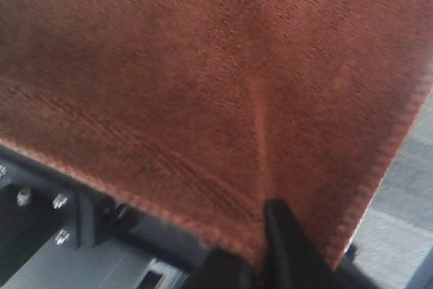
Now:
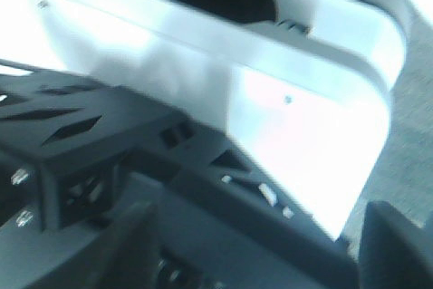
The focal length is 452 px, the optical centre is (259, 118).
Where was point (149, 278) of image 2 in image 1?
on the gripper
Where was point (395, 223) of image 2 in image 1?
on the gripper
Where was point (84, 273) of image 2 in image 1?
on the gripper
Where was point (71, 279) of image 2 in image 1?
on the gripper
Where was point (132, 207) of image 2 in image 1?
on the gripper
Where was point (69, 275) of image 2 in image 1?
on the gripper
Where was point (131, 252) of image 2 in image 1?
on the gripper
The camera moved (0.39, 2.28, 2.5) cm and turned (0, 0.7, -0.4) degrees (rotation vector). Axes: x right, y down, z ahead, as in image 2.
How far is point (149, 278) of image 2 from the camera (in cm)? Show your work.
Match in image 1: it moves with the camera, so can't triangulate
Depth ≈ 11.1 cm
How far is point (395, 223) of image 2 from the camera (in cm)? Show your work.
Match in image 1: it moves with the camera, so can't triangulate
Depth ≈ 10.3 cm
